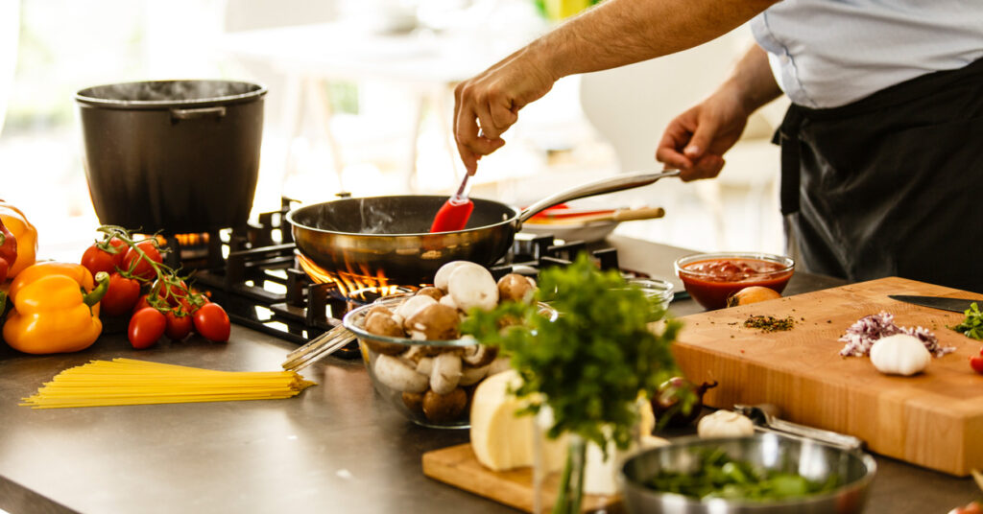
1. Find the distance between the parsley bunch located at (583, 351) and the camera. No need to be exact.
That's 120 centimetres.
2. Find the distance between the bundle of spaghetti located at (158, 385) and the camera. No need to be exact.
That's 165 centimetres.
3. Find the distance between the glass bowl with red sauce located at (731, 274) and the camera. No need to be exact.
That's 188 centimetres.
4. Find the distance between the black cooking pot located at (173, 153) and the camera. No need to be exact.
That's 203 centimetres.
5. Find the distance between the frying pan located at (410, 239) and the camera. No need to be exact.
That's 175 centimetres.
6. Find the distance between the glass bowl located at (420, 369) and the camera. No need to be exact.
That's 148 centimetres.
